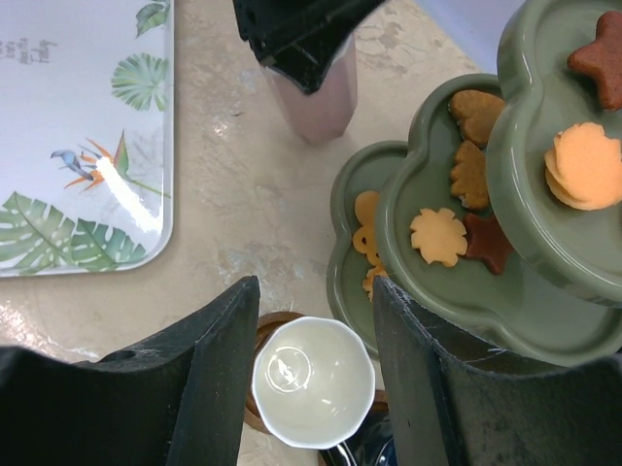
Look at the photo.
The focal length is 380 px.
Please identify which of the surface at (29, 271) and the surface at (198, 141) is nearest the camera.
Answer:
The surface at (29, 271)
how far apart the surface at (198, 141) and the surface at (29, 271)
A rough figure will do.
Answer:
20 cm
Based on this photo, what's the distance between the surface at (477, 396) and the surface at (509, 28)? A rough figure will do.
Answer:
21 cm
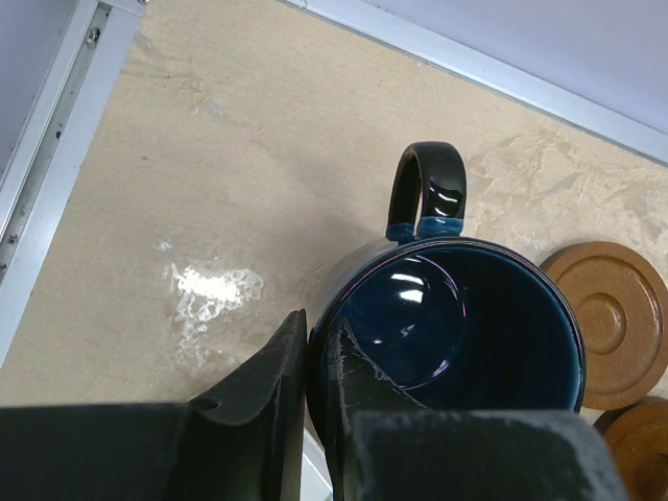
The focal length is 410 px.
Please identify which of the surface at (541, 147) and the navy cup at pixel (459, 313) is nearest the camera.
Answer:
The navy cup at pixel (459, 313)
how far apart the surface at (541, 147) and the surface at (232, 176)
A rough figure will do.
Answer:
21 cm
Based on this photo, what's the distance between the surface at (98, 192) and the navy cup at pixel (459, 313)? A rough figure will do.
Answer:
20 cm
